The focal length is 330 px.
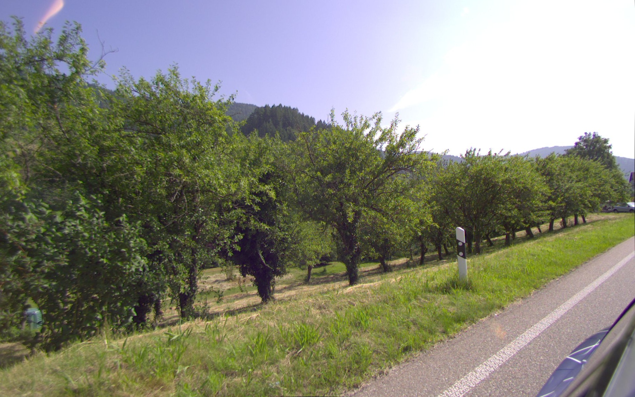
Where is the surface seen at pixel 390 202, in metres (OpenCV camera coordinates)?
(2.35, 0.23, 10.01)

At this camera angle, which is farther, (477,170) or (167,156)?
(477,170)

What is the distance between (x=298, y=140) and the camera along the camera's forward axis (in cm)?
1043

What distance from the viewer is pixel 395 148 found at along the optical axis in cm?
906

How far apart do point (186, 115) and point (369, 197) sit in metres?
5.19

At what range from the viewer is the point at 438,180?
16.9 m

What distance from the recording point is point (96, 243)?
5266 millimetres

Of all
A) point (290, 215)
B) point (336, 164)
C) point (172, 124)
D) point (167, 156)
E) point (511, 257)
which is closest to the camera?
point (167, 156)

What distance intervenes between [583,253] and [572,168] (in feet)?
75.3

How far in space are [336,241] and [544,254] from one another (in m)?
5.77

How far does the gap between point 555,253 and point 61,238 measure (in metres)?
11.0

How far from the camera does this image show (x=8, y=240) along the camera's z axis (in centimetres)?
483

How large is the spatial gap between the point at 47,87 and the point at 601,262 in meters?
11.9

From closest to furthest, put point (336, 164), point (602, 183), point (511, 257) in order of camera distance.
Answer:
point (511, 257), point (336, 164), point (602, 183)

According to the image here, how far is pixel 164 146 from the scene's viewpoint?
266 inches

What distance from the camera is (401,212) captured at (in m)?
10.4

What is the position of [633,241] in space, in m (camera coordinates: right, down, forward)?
(11.91, 1.67, 12.23)

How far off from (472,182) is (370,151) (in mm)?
10216

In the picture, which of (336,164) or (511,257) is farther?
(336,164)

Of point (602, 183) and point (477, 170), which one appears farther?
point (602, 183)

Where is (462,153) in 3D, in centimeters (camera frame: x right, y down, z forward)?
(727, -195, 1600)

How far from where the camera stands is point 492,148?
15.1 meters

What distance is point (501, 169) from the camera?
16.9 metres
